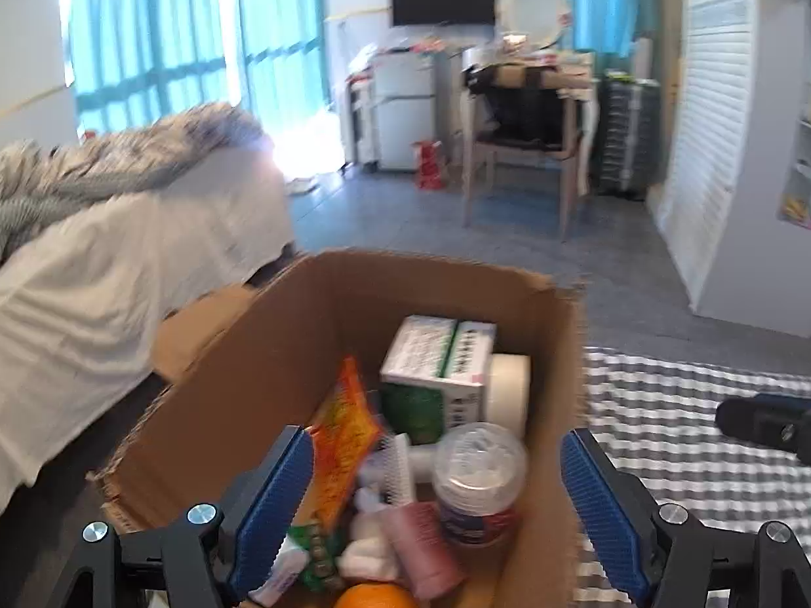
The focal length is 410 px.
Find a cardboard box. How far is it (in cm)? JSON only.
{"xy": [438, 362], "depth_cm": 30.2}
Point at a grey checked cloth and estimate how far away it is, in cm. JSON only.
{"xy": [649, 409], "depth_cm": 31.8}
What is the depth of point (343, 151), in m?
2.460
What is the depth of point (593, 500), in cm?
8.7
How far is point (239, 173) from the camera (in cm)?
118.2
